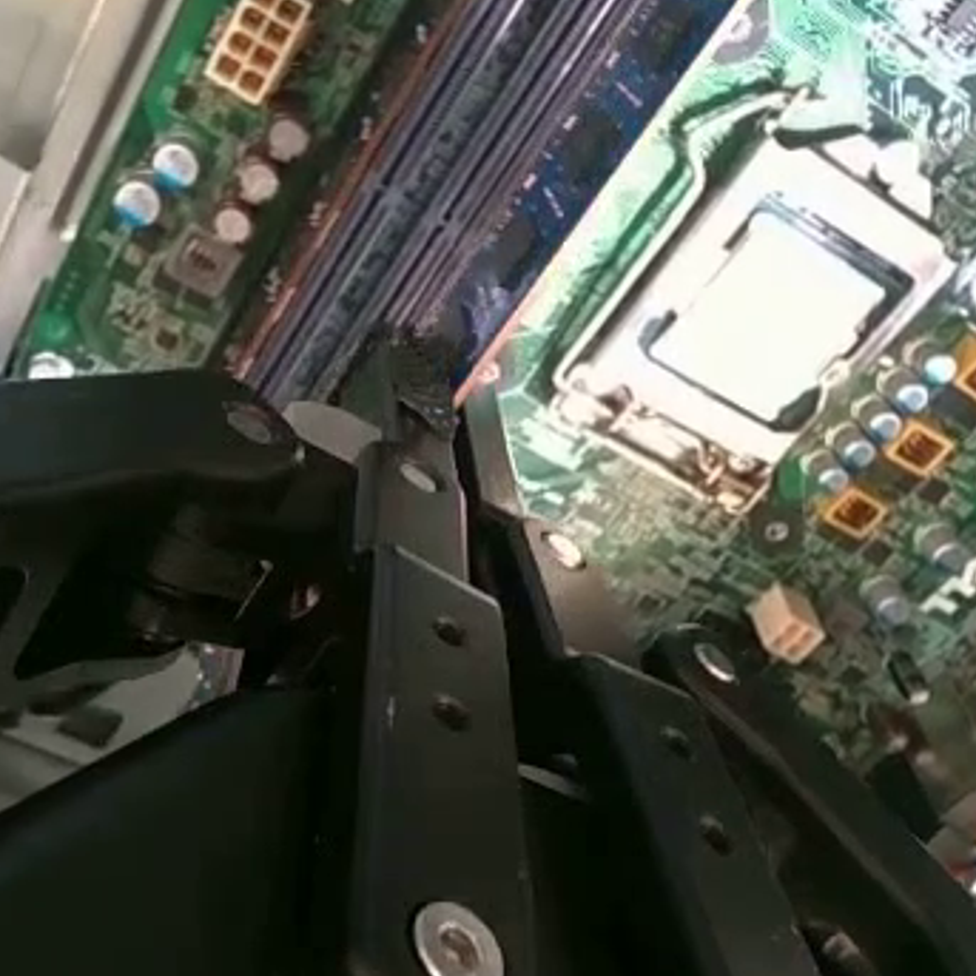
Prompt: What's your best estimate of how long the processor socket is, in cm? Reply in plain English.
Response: Probably 6.7 centimetres.

